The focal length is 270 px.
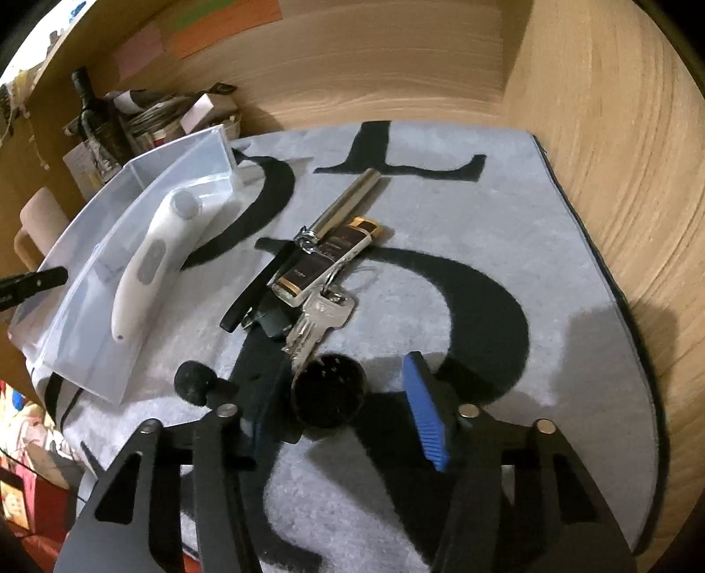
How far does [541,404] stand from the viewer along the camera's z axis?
3.80 inches

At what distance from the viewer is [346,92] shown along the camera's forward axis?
337 mm

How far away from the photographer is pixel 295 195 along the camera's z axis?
236 millimetres

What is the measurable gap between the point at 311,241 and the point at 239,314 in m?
0.066

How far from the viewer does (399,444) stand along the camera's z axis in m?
0.101

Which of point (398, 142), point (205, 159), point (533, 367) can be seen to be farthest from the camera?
point (398, 142)

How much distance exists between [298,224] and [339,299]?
0.280 feet

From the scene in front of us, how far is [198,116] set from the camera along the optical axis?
0.317m

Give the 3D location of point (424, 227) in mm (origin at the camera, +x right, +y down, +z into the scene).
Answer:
(56, -47, 185)

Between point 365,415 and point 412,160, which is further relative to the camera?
point 412,160

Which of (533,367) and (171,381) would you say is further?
(171,381)

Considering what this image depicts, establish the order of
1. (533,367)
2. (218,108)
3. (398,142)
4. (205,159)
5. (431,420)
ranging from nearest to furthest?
(431,420), (533,367), (205,159), (398,142), (218,108)

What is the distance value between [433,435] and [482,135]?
1.023 ft

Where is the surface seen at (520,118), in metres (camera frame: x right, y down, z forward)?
(0.221, -0.220, 0.239)

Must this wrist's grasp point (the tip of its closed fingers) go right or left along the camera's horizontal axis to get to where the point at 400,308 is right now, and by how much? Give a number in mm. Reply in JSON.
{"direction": "right", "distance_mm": 28}

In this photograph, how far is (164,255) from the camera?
184 mm

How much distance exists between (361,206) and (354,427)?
163mm

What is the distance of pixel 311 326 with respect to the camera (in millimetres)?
143

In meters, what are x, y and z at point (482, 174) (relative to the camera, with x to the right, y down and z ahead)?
(0.130, -0.113, 0.220)

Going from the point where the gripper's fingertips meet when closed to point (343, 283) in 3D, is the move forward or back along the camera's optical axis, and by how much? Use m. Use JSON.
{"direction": "forward", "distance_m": 0.033}

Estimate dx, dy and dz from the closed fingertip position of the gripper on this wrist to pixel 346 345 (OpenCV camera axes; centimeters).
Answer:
(-0.1, -1.0, 0.7)

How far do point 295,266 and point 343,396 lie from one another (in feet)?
0.289

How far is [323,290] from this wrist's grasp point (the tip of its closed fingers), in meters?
0.047

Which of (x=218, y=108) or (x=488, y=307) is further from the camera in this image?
(x=218, y=108)

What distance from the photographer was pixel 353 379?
10.8 cm

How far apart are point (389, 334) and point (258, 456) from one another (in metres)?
0.090

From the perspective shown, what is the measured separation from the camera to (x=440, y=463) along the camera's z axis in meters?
0.061
